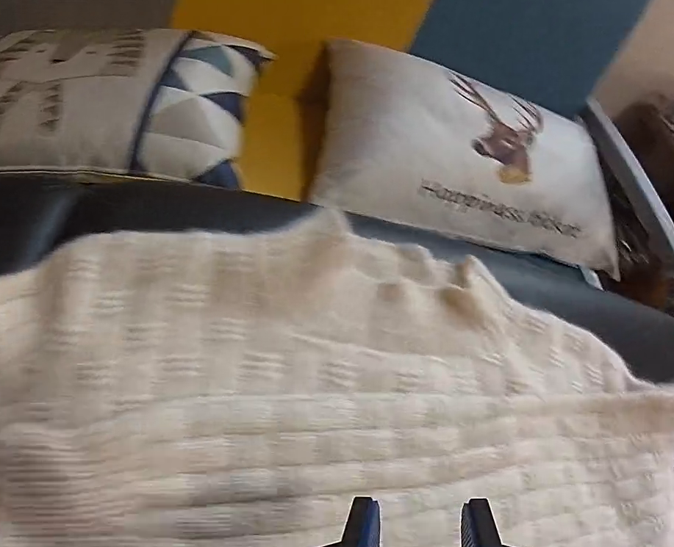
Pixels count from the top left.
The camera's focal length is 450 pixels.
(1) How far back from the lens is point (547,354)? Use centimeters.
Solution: 28.2 cm
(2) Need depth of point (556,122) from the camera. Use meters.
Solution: 0.706 m
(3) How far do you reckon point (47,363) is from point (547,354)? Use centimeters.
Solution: 29.8 cm
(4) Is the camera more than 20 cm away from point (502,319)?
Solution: Yes
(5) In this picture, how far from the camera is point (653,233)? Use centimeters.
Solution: 59.6 cm
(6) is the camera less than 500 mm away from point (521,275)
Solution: Yes
